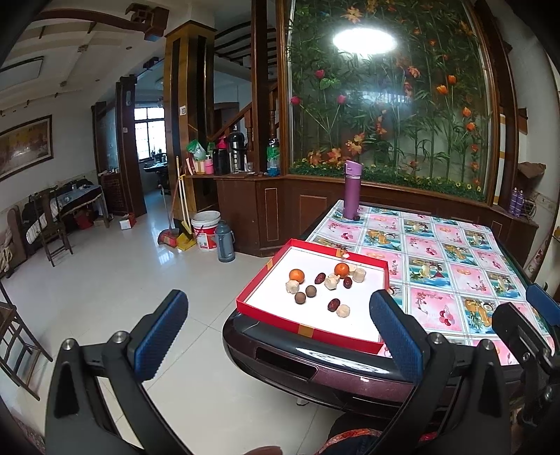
1. Distance of point (291,208) from the lens? Measure in metres. Round it. Leave out the unit.
1.8
2. Roughly how far is point (351,268) from point (211,320) in the actual scene? Measure in metres. Round it. Leave out the unit.
1.1
3. What's the z-distance of point (211,320) from the camera? Measure in metres. Round it. Leave out the unit.
1.2
4. If you stretched a string from point (291,208) straight to point (425,167), how long would it be? Measure in metres. Round it. Leave out the unit.
1.1
5. Which one is less deep in the scene, point (388,179) or point (109,257)?
point (388,179)
6. Let me know the depth of point (425,167). Measure in metres. Round it. Leave out the unit.
1.3
7. Estimate the distance from the camera to point (102,302). Measure in metres. Round it. Leave out the unit.
1.2
8. distance camera point (351,268)
Measure in metres. Round it. Leave out the unit.
0.5
